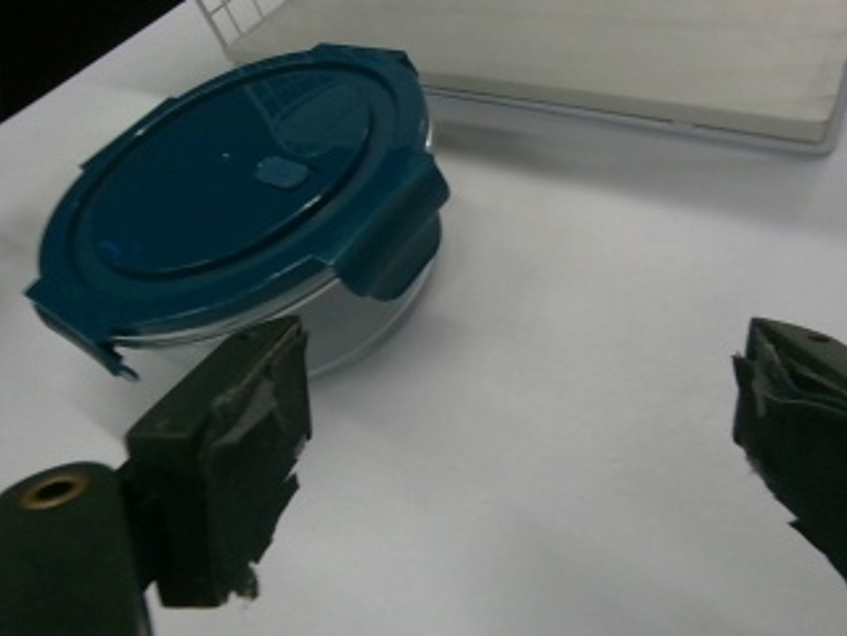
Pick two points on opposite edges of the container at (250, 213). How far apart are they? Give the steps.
Real size ≈ 14.4 cm
Opposite edges: (33, 283), (443, 178)
Size in pixels = √((443 - 33)² + (283 - 178)²) = 423 px
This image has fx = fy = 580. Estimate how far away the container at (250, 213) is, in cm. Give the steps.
Distance = focal length × real size / size in pixels = 580 × 14.4 / 423 = 19.7 cm
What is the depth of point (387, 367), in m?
0.22
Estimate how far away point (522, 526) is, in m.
0.17
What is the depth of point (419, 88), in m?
0.20
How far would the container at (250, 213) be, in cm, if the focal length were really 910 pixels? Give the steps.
Distance = focal length × real size / size in pixels = 910 × 14.4 / 423 = 31.0 cm
